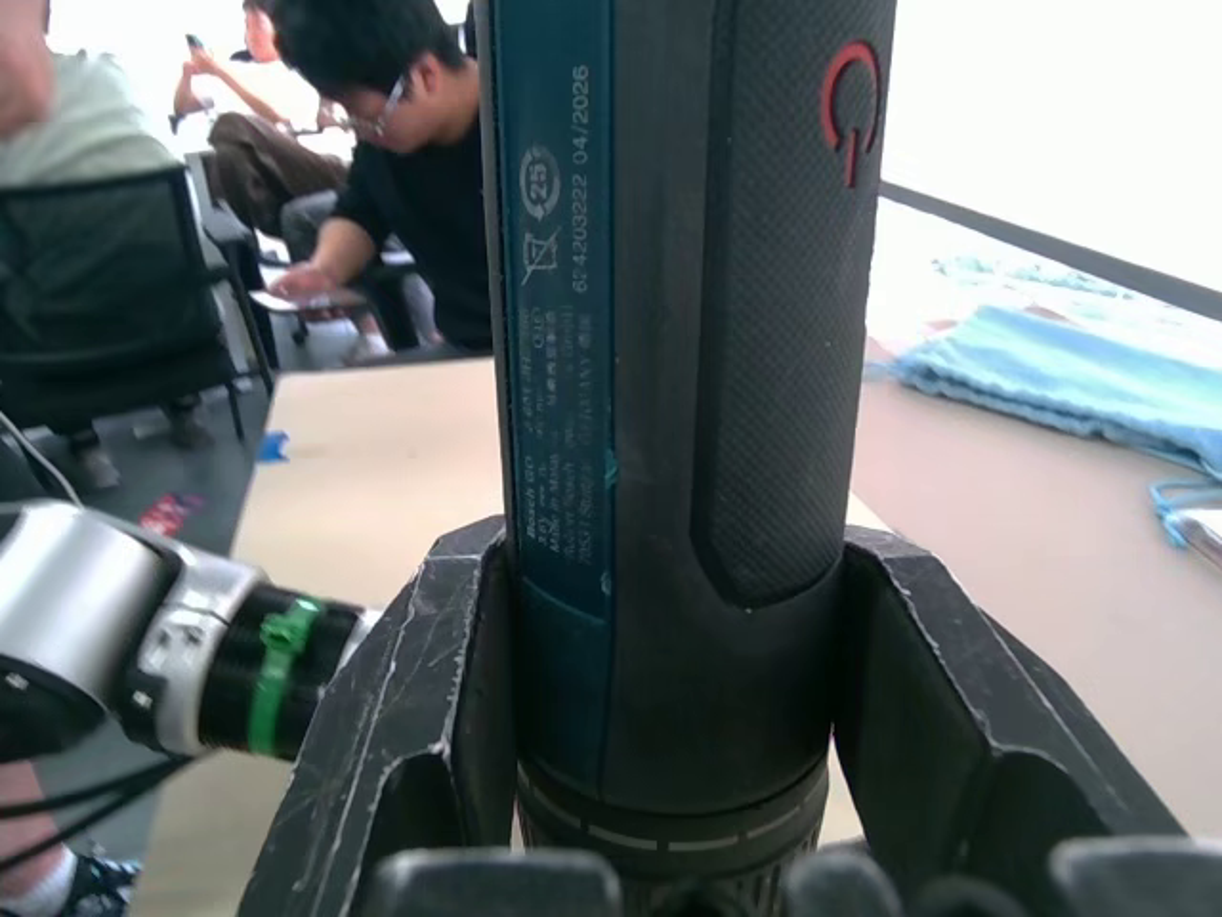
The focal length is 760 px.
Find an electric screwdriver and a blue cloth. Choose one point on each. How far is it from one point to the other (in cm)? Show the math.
Electric screwdriver: pixel (684, 151), depth ≈ 5.8 cm
Blue cloth: pixel (1062, 377), depth ≈ 61.5 cm
Offset in the image plane ≈ 35.7 cm
Depth offset = 61.5 - 5.8 = 55.7 cm
Distance = sqrt(offset in the image plane^2 + depth offset^2) = sqrt(35.7^2 + 55.7^2) = 66.2 cm
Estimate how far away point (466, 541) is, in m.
0.081
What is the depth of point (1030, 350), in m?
0.664
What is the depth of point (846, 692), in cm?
8.0
